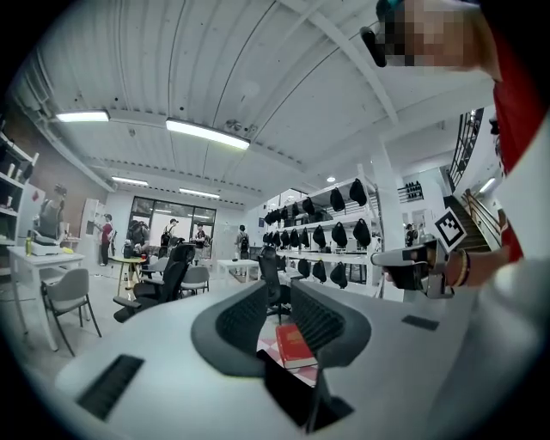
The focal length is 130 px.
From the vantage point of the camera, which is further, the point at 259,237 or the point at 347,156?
the point at 259,237

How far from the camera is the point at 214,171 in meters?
3.06

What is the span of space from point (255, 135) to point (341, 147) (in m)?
1.49

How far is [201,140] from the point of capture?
6.444 ft

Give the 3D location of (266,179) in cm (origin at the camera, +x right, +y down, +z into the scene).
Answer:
(-30.9, -107.9, 349.8)

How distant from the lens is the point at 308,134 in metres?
1.90

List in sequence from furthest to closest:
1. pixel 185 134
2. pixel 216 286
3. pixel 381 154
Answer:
pixel 216 286, pixel 185 134, pixel 381 154

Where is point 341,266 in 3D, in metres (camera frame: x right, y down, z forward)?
(0.650, 0.501, 1.200)

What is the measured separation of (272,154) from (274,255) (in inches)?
72.34

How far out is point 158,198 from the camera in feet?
12.26

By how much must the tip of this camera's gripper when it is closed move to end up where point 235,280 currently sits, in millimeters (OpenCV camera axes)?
(-1302, 1880, 3541)

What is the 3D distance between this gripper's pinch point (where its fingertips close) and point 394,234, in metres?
1.74

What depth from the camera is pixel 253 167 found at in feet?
9.54

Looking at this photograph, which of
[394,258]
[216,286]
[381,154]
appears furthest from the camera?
[216,286]

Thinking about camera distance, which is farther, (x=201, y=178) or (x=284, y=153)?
(x=201, y=178)

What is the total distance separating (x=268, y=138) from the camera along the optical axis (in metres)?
2.03

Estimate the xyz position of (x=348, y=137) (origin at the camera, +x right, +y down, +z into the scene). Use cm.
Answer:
(119.9, -136.5, 183.8)

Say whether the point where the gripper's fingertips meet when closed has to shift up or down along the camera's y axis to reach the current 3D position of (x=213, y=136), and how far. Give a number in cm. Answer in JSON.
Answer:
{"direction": "up", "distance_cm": 116.2}

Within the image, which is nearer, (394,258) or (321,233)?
(394,258)

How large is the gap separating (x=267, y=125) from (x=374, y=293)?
2.70 metres

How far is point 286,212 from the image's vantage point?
220.3cm

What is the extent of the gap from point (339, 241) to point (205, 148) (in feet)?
9.13

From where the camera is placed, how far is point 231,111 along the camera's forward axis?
145.9 centimetres

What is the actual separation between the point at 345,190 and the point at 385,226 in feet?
2.19

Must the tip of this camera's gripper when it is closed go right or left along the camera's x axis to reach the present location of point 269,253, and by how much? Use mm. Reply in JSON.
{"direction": "left", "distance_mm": 123}

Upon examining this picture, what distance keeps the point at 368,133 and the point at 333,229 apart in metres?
1.64

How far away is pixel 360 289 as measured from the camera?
1.33 metres
